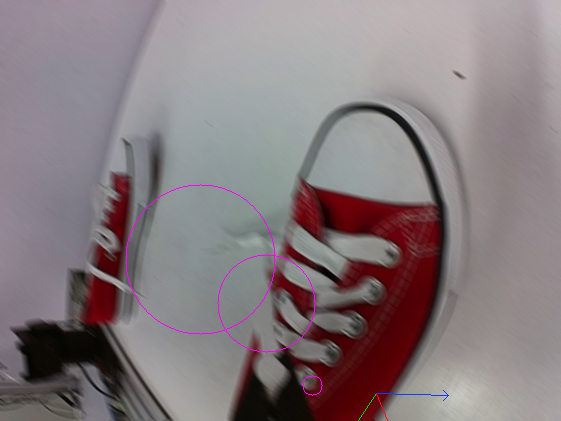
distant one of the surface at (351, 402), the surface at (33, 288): The surface at (33, 288)
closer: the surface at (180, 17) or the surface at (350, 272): The surface at (350, 272)
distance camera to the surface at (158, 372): 30.5 centimetres
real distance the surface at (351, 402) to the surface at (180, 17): 53.4 centimetres
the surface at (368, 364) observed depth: 11.0 centimetres
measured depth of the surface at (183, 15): 40.2 centimetres
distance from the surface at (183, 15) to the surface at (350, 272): 47.6 centimetres
